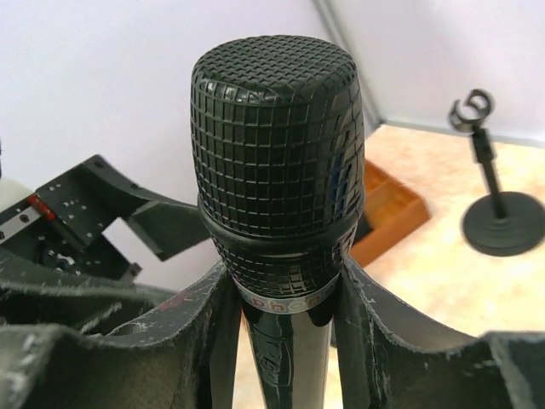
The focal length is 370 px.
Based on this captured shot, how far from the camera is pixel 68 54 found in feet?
1.97

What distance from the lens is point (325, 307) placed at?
4.58 inches

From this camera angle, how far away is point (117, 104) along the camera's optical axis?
0.65m

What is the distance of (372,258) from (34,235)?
18.35 inches

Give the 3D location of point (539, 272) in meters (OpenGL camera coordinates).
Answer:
(0.334, -0.085, -0.431)

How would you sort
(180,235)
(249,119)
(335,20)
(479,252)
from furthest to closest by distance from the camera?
(335,20) > (479,252) > (180,235) > (249,119)

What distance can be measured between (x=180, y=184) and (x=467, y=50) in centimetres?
57.4

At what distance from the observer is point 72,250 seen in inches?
10.59

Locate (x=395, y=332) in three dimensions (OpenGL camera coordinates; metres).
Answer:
(0.024, -0.025, -0.071)

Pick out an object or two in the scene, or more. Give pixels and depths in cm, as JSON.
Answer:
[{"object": "empty black stand", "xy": [501, 217], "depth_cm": 48.9}, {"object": "black microphone", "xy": [278, 145], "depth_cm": 7.5}]

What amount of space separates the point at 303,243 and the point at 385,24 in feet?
2.42

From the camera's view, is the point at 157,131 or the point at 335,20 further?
the point at 335,20

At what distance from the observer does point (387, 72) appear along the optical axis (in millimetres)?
786

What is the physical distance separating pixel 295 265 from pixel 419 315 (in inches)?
1.28

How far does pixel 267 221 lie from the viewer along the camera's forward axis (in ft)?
0.28

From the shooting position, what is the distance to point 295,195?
0.08 meters

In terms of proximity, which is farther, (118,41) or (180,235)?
(118,41)

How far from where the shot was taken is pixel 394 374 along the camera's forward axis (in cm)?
5.9
